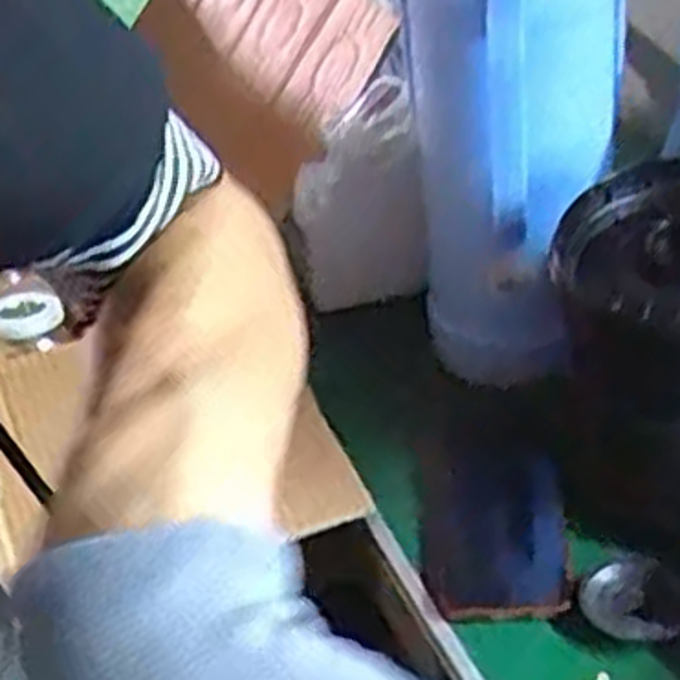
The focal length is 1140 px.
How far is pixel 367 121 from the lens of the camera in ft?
2.654

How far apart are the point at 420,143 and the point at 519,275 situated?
116mm

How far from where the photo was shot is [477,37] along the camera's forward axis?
67.2cm

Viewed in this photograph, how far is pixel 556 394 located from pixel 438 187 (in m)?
0.163

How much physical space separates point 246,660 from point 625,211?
49.3cm

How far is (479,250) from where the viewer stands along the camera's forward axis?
77.8 cm

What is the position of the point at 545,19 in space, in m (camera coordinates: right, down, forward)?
(0.121, -0.188, 0.688)

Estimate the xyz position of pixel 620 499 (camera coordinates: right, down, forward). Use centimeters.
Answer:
(19.0, 10.8, 76.6)

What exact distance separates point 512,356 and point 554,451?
0.075 metres

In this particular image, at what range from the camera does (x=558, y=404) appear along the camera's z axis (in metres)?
0.788

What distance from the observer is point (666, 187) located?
64.1 cm

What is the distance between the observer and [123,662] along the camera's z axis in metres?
0.212

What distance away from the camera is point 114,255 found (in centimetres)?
34.8

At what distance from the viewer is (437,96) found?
734mm

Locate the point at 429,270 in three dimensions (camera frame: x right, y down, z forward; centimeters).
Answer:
(6.6, -5.1, 84.5)

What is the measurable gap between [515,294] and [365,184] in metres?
0.160

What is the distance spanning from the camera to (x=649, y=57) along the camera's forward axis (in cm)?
88.6
